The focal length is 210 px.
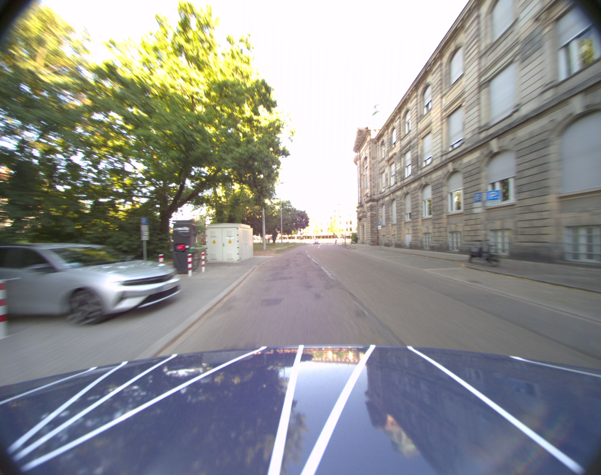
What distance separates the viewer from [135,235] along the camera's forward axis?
11415 mm

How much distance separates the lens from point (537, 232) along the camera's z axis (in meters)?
9.57

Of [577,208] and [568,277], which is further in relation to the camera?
[577,208]

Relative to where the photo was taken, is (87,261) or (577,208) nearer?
(87,261)

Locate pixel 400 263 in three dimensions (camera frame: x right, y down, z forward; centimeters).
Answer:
(614, 148, 1316)

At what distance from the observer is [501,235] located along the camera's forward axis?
38.3ft

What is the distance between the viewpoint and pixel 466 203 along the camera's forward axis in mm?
13713

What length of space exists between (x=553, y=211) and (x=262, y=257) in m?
17.1

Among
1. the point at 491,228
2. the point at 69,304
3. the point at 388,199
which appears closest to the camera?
the point at 69,304

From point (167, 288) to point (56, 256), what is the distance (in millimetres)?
2031

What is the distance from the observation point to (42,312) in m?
3.65

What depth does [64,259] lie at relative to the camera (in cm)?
477

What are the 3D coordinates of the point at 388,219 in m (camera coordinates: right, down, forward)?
(11.09, -2.63, 26.90)

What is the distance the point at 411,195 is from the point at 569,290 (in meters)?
16.7

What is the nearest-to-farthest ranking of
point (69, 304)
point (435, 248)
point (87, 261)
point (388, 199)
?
point (69, 304)
point (87, 261)
point (435, 248)
point (388, 199)

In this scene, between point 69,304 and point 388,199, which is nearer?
point 69,304

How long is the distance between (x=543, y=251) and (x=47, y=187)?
21.5 m

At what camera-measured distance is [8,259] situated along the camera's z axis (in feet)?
12.8

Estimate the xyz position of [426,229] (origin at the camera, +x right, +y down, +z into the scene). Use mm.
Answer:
(10983, -880, 18646)

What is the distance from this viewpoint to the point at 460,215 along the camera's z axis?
14.6 m

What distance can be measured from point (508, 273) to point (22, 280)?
46.2ft

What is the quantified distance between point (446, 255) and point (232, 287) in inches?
610

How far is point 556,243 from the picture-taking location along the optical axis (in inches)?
353
